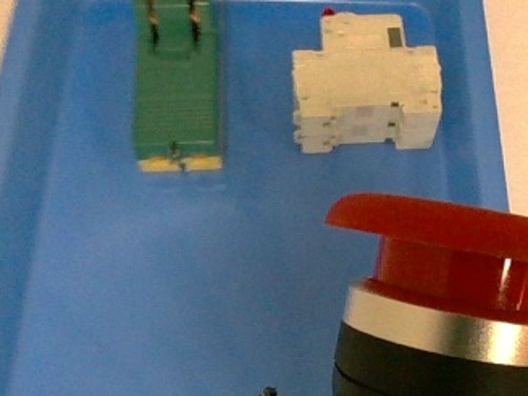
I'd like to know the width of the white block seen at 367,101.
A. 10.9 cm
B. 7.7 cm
B.

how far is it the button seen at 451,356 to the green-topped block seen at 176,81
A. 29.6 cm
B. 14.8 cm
A.

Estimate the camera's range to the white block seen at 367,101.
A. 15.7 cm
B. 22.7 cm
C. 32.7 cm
C.

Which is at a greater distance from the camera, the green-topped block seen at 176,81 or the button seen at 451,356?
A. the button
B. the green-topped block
B.

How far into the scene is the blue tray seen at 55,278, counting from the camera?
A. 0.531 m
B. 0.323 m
B.

